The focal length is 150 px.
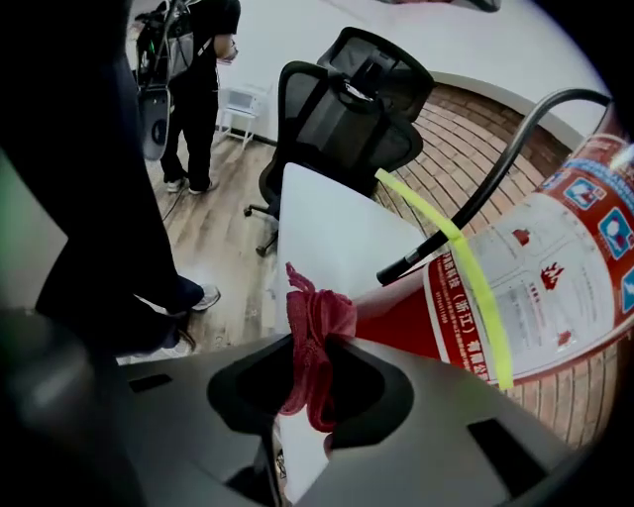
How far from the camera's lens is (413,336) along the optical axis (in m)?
0.091

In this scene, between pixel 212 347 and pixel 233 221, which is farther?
pixel 233 221

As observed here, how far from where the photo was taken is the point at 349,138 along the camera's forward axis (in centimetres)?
41.3

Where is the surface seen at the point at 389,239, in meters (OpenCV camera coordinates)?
(0.200, -0.060, 0.363)

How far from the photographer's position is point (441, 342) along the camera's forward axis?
0.237 ft

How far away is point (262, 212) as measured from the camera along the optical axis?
1.089 metres

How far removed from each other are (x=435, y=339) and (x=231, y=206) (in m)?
1.323

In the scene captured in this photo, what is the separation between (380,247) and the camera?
1.046 ft

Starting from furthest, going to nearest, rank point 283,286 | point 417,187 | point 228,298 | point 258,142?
point 258,142 → point 228,298 → point 417,187 → point 283,286

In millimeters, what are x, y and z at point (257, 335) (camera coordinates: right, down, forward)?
(-307, 398, 741)

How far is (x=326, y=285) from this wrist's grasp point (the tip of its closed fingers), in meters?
0.100

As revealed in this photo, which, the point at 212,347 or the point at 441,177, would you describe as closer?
the point at 441,177

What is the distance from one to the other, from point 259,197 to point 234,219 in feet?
1.150

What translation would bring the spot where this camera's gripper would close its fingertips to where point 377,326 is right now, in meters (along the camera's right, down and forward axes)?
(0.065, 0.004, 0.015)

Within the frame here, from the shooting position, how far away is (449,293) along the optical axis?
0.253 ft

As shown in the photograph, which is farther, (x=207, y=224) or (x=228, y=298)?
(x=207, y=224)

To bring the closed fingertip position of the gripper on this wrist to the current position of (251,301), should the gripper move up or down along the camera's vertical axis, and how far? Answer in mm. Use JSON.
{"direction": "down", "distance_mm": 175}

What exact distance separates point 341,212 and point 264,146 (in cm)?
224.8

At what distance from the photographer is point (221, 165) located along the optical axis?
4.010 feet

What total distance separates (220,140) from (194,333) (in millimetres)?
2208

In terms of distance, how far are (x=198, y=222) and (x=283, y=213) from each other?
1.011 m

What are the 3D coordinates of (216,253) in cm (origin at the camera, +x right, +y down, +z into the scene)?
(-61.1, -5.3, 84.7)

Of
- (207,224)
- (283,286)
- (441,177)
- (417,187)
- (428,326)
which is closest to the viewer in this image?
(428,326)

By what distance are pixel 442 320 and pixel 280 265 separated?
0.169 m

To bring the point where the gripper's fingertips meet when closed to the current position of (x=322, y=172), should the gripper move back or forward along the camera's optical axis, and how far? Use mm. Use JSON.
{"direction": "forward", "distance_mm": 431}

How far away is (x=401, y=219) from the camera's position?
0.511 meters

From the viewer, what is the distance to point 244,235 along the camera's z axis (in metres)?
1.001
